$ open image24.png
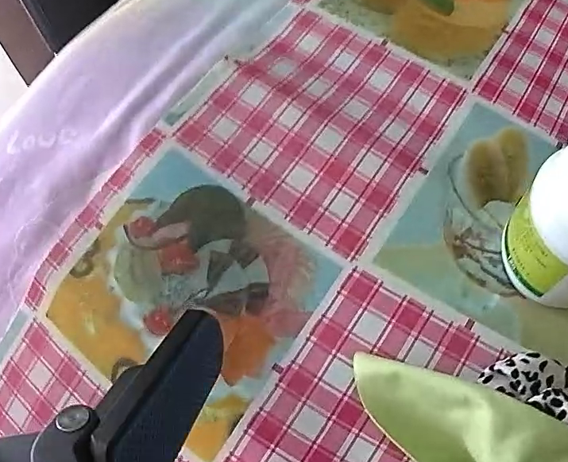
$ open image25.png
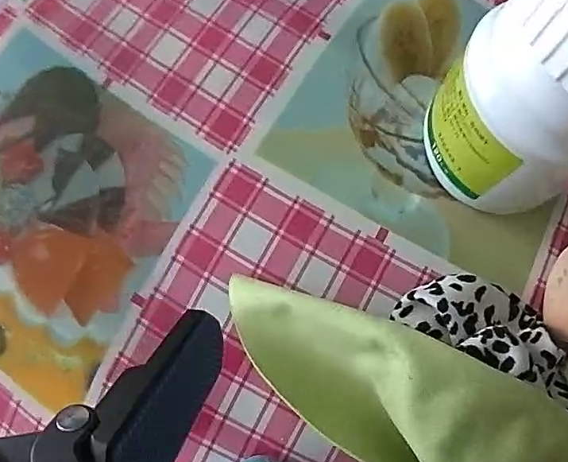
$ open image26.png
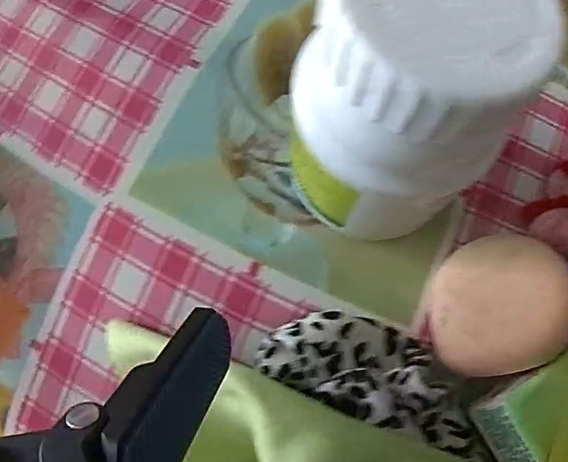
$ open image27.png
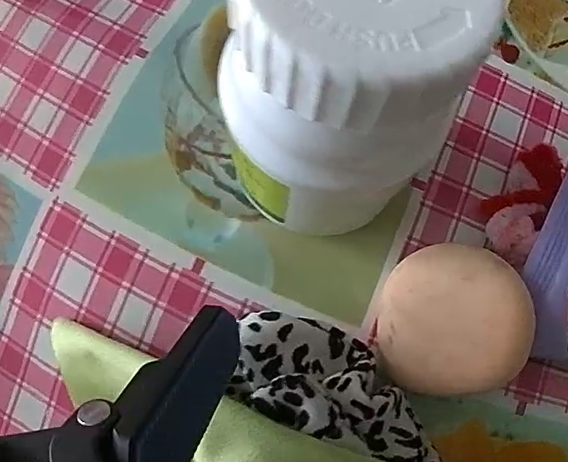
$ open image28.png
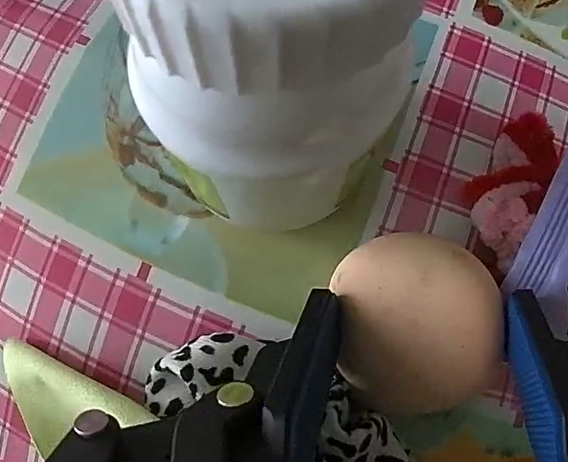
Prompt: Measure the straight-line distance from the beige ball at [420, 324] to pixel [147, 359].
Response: Best guess: 82 mm.

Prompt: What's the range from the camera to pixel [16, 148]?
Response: About 152 mm from the camera.

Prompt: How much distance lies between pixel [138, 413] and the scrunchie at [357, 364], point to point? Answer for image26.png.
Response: Best guess: 80 mm.

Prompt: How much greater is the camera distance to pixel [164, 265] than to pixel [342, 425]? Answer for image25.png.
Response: Around 35 mm deeper.

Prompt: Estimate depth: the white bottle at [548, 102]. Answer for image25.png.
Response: Close to 101 mm.

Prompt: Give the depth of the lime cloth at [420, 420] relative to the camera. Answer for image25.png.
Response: It's about 127 mm away.

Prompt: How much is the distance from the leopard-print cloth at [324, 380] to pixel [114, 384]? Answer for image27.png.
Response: About 66 mm.

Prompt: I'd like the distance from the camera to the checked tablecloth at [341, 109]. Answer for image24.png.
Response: About 267 mm.

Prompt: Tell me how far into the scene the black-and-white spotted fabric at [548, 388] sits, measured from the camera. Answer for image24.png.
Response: I'd estimate 177 mm.

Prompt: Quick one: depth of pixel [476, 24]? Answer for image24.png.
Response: About 283 mm.

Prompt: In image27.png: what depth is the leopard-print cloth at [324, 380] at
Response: 130 mm, roughly.

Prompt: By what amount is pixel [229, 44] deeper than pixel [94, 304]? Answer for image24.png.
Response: 57 mm farther.

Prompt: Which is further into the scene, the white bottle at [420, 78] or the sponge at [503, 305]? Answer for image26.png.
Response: Looks like the sponge.

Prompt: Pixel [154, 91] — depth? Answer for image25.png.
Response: About 184 mm from the camera.

